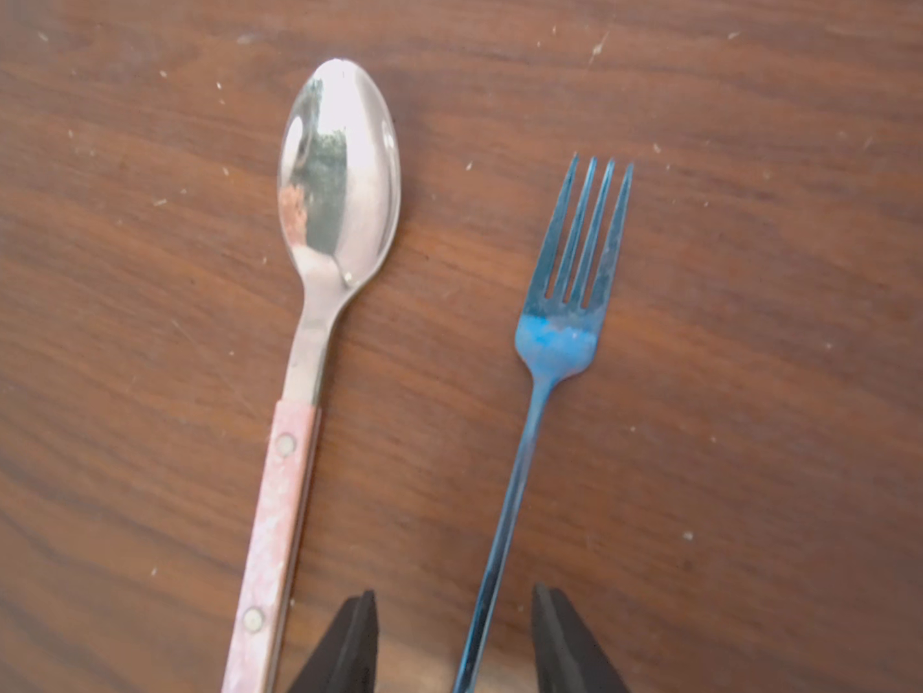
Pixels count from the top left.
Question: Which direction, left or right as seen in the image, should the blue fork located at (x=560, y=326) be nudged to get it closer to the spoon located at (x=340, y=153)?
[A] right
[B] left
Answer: B

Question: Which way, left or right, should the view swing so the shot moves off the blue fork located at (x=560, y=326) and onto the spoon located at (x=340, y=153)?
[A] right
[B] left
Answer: B

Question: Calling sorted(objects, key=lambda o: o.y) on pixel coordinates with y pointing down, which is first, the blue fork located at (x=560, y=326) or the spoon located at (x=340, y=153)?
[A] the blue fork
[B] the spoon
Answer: B

